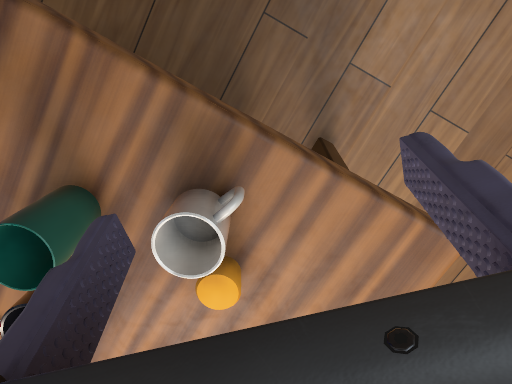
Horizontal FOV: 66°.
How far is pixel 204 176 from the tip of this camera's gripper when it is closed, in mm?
321

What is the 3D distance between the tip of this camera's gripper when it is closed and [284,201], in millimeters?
323

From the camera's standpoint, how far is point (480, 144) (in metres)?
1.19

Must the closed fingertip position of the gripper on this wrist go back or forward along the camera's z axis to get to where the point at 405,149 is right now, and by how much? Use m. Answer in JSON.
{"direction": "back", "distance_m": 0.018}

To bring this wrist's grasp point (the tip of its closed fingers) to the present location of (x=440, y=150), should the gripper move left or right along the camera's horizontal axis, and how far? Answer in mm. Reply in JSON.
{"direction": "right", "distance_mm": 58}

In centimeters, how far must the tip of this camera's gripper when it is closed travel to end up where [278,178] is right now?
31.3

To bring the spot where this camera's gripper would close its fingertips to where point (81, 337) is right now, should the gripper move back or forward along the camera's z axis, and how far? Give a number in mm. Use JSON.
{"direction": "back", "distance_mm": 38}

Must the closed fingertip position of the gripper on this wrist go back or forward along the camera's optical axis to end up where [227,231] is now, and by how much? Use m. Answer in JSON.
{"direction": "forward", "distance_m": 0.284}

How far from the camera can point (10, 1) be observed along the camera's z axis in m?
0.41

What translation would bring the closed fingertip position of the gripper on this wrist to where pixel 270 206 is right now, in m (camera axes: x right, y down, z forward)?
(0.017, 0.015, 0.324)

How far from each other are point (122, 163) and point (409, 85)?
3.087 feet

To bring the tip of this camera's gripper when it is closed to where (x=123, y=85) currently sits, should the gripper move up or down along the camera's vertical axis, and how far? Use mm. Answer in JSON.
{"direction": "up", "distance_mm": 120}

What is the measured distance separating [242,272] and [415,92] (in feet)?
2.90

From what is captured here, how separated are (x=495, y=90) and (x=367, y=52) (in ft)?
1.28

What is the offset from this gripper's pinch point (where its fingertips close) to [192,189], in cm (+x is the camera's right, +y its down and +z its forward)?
(-7.7, -0.5, 31.5)

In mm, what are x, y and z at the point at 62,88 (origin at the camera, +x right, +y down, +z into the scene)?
(-216, -115, 437)

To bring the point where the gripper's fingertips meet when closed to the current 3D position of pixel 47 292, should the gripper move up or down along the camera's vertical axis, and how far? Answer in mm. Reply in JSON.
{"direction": "down", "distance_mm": 27}

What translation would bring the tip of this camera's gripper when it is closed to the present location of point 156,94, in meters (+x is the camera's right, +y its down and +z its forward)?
(-0.111, -0.111, 0.283)

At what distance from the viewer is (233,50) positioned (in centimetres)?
111.9

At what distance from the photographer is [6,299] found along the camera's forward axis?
21.27 inches
